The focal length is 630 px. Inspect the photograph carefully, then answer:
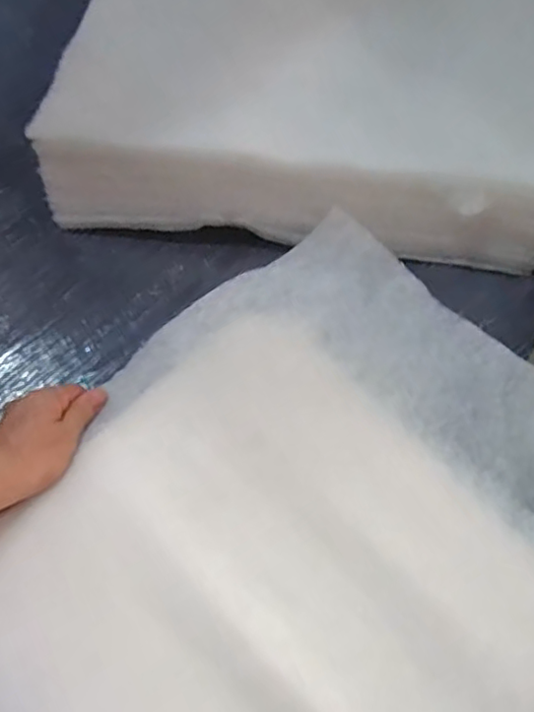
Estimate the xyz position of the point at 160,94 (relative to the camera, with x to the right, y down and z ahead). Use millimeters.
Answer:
(-108, -265, 614)

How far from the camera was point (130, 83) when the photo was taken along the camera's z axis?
61.6 cm

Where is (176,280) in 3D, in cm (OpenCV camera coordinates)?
(-10.0, -8.5, 69.2)

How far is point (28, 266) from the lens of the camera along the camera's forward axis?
28.21 inches

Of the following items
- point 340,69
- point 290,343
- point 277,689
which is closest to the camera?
point 277,689

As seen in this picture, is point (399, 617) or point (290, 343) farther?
point (290, 343)

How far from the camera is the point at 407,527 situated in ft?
1.730

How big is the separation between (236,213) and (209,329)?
0.152 m

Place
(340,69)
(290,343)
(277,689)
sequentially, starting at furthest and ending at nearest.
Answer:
(340,69) > (290,343) > (277,689)

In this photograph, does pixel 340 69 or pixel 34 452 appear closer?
pixel 34 452

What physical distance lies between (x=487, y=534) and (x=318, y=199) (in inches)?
13.92

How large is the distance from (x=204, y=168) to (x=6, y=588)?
0.421m

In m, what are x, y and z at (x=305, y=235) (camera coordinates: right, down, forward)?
(0.042, -0.131, 0.671)

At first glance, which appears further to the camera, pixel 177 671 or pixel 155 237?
pixel 155 237

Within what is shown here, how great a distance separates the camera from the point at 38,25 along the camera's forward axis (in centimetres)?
83.0

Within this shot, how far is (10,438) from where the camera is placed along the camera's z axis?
532 mm

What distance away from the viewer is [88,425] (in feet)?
1.908

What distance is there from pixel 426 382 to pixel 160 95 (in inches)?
15.17

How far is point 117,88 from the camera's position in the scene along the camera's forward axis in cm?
61.6

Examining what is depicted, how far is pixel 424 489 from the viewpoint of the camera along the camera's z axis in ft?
1.768

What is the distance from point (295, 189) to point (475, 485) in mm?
333

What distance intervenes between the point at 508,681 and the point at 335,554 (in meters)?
0.150

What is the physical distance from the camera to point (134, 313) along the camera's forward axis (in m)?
0.684
